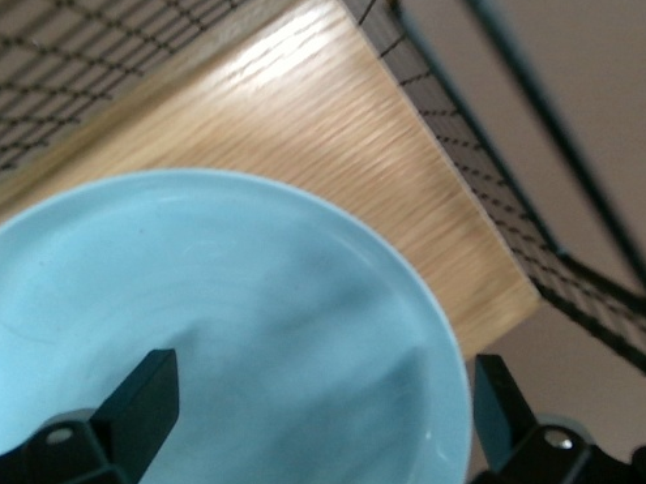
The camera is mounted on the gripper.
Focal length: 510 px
In the camera image, which side of the gripper is the wooden board at (281, 94) on: left or right?
Left.
Going from the plate at (323, 377) to the wooden board at (281, 94), what are the camera-frame left/right, up/down and forward/back distances?
0.6 inches left, 3.8 inches up, 0.1 inches forward.
